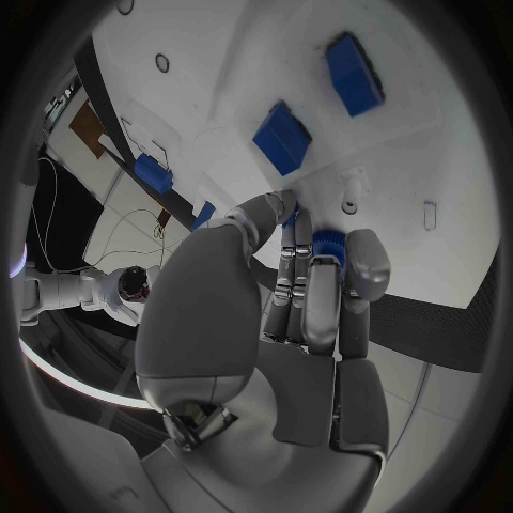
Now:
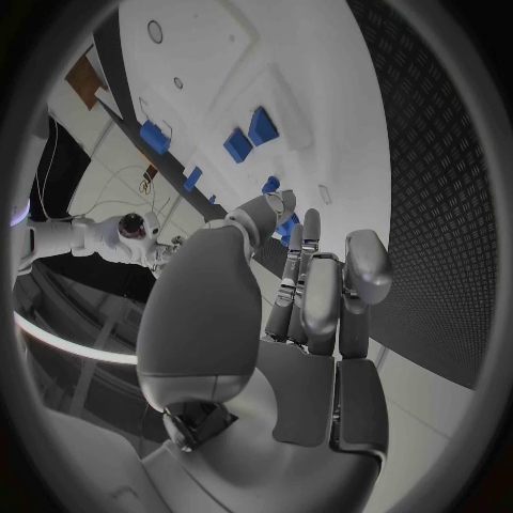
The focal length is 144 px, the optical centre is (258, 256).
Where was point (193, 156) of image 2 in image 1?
[201, 187]
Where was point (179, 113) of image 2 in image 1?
[174, 128]
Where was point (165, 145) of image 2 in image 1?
[165, 182]
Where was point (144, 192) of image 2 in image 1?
[159, 237]
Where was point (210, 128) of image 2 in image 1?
[220, 134]
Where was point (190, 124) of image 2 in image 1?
[191, 139]
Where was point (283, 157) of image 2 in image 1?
[362, 157]
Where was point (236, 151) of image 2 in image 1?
[281, 147]
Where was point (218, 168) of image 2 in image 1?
[236, 198]
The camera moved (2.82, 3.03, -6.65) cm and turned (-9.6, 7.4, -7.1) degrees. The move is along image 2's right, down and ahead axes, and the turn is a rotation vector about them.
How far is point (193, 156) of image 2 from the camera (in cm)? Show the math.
In image 1: (201, 187)
Lens distortion: too large to triangulate
Estimated depth ≈ 20.4 cm
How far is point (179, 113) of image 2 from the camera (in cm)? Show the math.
In image 1: (174, 128)
Lens distortion: too large to triangulate
Estimated depth ≈ 14.3 cm
